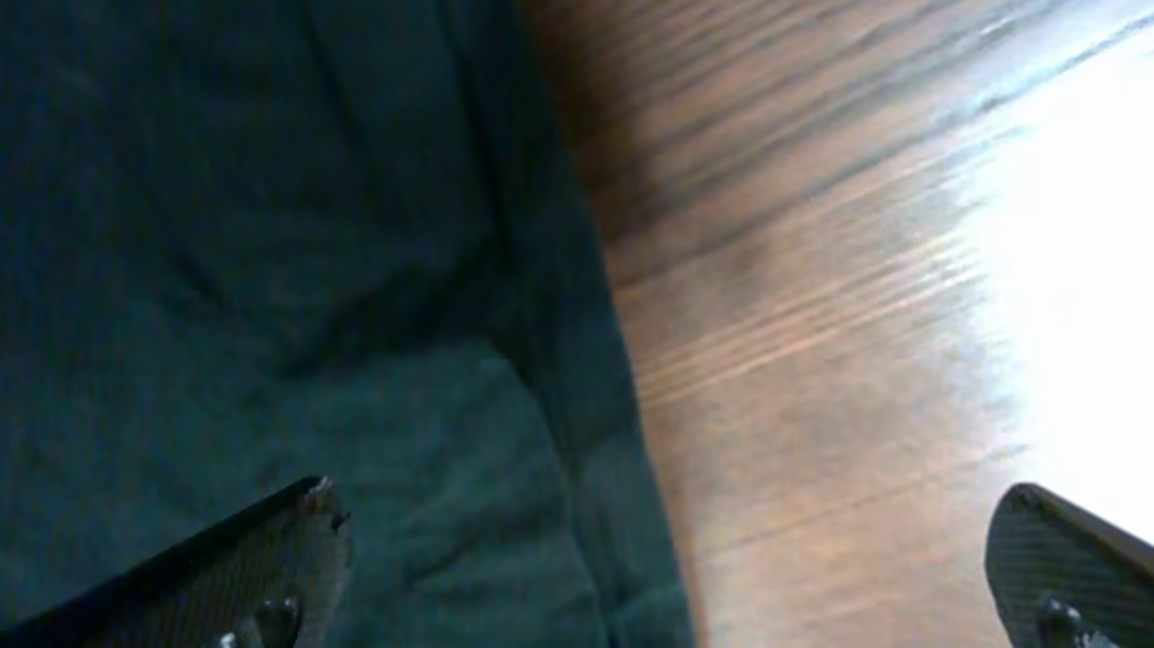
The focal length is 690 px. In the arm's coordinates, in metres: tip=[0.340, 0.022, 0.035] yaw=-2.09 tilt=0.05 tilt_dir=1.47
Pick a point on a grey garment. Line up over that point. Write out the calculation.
Grey garment: at (302, 300)
Going straight down, the gripper lands at: (678, 340)
Gap right in the picture: about -0.074 m
Gap up in the picture: about 0.007 m
Picture right, in the arm's axes = (cos(yaw), sin(yaw)) = (cos(-2.09), sin(-2.09)) = (-0.496, -0.868)
Picture up, in the arm's axes = (-sin(yaw), cos(yaw)) = (0.868, -0.496)
Move = gap right * picture right + gap up * picture up = -0.074 * (-0.496, -0.868) + 0.007 * (0.868, -0.496) = (0.043, 0.061) m
Goal = tip + move = (0.340, 0.022) + (0.043, 0.061) = (0.383, 0.083) m
Length of the move = sqrt(0.043^2 + 0.061^2) = 0.075 m
Lined up already (within 0.02 m)? 0.075 >= 0.02, so no
